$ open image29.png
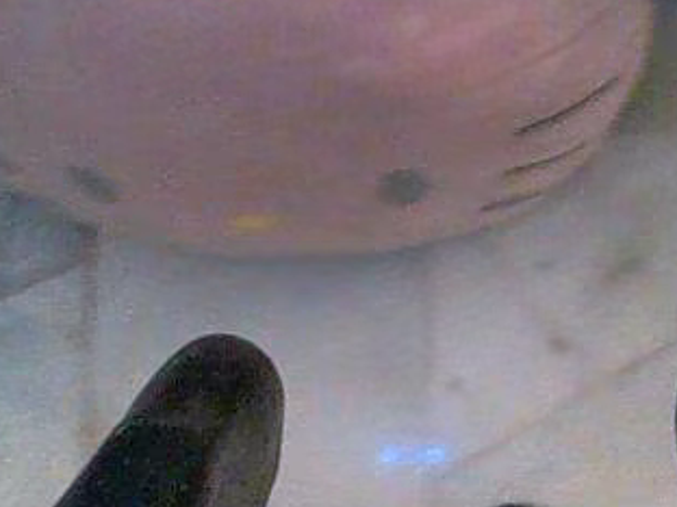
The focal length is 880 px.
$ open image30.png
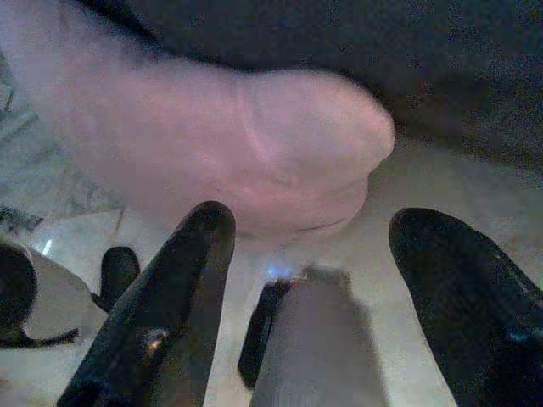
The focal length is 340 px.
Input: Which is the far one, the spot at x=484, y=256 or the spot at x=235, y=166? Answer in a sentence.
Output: That's the spot at x=235, y=166.
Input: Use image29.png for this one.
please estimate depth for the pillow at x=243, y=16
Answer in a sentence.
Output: I'd estimate 0.412 metres.
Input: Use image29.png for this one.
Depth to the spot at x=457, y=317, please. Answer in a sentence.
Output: I'd say 0.644 metres.
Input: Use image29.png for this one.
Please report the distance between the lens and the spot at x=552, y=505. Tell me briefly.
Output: 0.611 metres, roughly.
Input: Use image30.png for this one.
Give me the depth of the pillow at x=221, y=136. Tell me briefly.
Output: Maybe 0.302 metres.
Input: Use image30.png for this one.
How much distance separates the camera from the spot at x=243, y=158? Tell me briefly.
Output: Close to 0.309 metres.
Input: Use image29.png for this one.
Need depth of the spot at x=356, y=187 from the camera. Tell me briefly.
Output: Somewhere near 0.517 metres.
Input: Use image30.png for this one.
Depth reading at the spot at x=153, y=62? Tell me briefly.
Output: Estimated at 0.317 metres.
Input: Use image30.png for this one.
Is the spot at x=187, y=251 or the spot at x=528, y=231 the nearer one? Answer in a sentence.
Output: The spot at x=187, y=251 is in front.
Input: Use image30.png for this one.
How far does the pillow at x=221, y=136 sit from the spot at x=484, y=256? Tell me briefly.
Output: Around 0.259 metres, point to point.
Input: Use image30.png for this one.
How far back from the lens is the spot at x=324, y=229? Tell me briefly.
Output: About 0.443 metres.
